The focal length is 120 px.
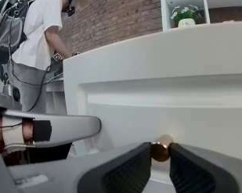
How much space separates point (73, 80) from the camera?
0.602ft

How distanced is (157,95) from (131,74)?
3.2 centimetres

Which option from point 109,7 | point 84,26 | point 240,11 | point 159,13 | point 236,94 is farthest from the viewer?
point 84,26

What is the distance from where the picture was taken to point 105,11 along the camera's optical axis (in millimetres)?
1318

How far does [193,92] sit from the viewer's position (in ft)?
0.301

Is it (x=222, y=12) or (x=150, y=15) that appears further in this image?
(x=150, y=15)

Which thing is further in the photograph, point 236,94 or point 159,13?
point 159,13

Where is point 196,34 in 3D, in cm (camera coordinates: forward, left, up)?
(7.8, -6.2, 5.4)

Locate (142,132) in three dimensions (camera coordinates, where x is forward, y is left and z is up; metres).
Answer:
(0.125, -0.021, -0.039)

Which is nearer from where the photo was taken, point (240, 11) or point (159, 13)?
point (240, 11)

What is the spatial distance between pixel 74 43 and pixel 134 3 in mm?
1084

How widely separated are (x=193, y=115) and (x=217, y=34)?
77 millimetres

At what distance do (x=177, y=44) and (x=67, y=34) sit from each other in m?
2.246

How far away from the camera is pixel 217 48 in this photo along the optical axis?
70mm

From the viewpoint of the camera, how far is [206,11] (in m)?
0.457

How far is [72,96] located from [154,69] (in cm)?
14.0

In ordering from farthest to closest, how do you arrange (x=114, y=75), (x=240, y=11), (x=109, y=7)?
(x=109, y=7) > (x=240, y=11) > (x=114, y=75)

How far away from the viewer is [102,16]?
53.06 inches

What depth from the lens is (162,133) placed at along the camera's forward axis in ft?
0.361

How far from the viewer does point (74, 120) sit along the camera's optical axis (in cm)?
13.2

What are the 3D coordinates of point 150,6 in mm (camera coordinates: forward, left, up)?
(959, -239, 900)

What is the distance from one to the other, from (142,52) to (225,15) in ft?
3.540

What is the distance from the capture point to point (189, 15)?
555 millimetres
